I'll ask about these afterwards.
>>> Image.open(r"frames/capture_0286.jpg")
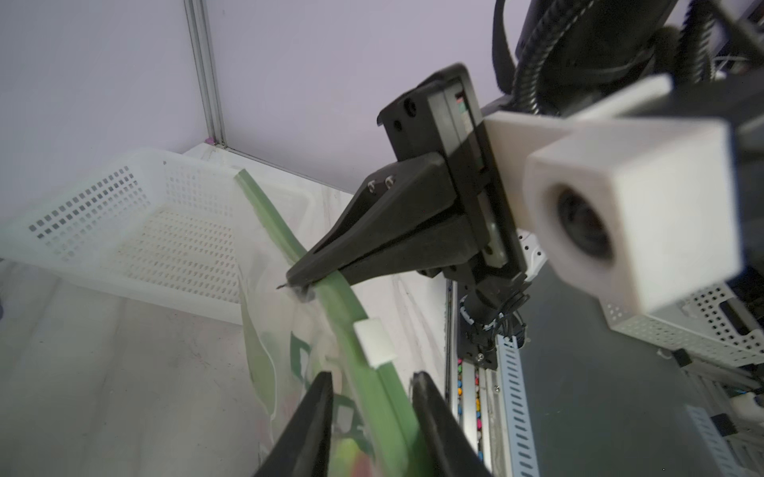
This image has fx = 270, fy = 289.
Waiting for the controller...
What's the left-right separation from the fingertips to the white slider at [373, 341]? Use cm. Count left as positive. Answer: 0.1
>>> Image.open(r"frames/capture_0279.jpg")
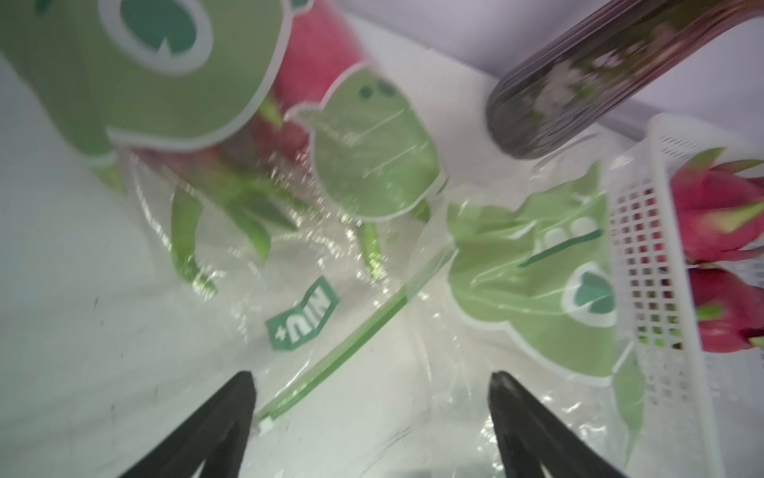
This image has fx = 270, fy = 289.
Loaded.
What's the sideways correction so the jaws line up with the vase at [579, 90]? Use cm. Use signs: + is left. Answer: -18.9
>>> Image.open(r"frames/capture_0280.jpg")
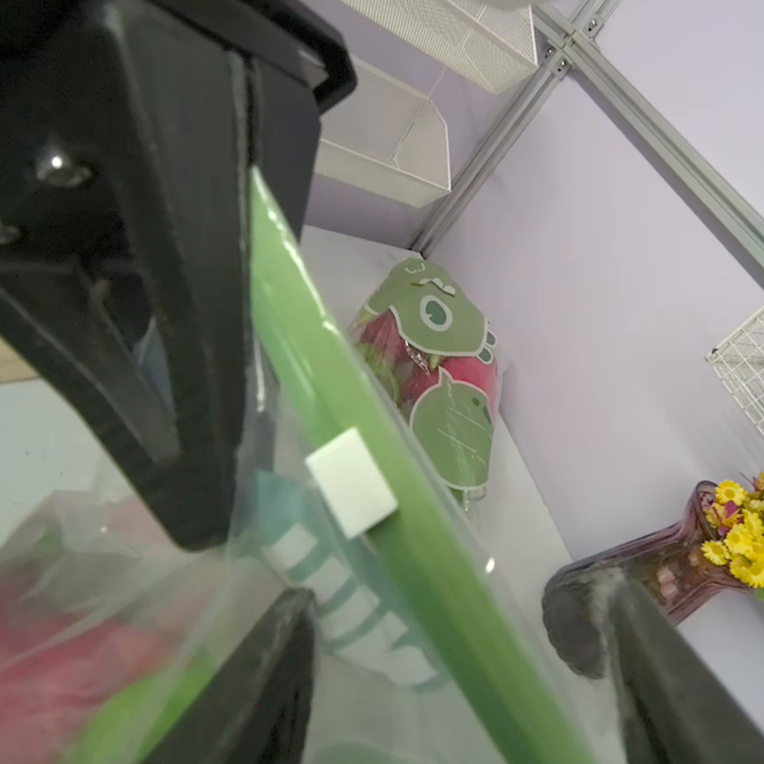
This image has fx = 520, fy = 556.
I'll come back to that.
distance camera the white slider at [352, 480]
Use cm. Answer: 7.8
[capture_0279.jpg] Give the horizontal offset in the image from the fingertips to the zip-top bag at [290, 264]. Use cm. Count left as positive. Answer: 7.4
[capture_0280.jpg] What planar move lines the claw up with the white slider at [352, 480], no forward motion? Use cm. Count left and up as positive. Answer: (1.6, 3.3)
